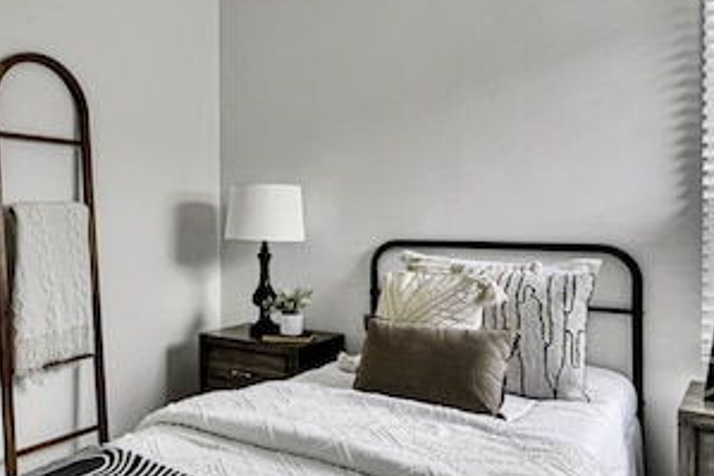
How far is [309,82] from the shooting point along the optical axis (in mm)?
3526

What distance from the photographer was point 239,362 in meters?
3.21

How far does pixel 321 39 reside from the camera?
11.4ft

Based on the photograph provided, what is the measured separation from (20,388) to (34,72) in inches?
52.0

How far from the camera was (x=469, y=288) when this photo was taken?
2576mm

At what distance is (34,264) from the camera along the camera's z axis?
2.64 meters

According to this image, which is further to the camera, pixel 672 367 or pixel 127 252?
pixel 127 252

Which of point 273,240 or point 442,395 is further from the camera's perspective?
point 273,240

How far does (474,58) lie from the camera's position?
309cm

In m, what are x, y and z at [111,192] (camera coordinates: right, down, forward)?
(-1.16, -0.21, 3.14)

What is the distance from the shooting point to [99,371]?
295cm

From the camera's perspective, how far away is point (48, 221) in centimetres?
272

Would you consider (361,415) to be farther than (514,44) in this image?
No

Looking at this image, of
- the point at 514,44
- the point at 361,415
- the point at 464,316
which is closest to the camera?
the point at 361,415

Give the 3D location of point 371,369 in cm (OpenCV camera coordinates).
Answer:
(3, 43, 237)

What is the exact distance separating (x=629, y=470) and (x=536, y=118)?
133cm

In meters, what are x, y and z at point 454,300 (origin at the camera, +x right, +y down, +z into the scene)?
(0.32, 0.21, 2.55)

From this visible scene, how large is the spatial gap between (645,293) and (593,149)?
56 cm

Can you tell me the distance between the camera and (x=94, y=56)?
3028mm

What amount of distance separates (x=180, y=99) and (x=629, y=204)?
84.4 inches

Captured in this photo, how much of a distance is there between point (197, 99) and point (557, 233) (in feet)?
6.36

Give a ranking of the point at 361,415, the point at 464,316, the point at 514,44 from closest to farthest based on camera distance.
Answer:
the point at 361,415, the point at 464,316, the point at 514,44

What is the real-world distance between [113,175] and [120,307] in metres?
0.63
